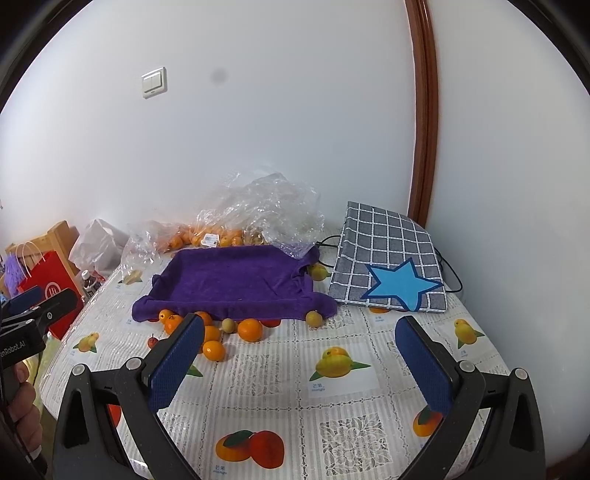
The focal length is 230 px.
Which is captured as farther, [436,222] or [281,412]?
[436,222]

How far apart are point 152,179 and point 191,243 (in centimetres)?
26.6

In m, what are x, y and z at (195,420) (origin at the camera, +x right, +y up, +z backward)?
(-0.135, -0.223, -0.214)

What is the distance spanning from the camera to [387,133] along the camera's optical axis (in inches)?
22.86

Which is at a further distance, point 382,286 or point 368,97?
point 368,97

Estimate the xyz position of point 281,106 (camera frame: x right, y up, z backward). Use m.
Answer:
(-0.047, 0.398, -0.536)

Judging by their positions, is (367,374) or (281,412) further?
(367,374)

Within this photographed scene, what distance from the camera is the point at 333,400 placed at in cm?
24.7

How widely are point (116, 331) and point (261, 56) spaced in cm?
75.6

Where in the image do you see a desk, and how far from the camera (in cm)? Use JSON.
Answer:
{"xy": [280, 384], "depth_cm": 27.3}

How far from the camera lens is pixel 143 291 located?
1.480 ft

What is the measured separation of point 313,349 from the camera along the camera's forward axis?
1.081 feet

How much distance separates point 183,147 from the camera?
573mm

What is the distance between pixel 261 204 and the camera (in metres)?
0.615

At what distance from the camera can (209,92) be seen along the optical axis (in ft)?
1.616

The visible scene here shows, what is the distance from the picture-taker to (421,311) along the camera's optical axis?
0.368m

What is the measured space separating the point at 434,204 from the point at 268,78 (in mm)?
612

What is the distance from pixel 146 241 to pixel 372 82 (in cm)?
80.0
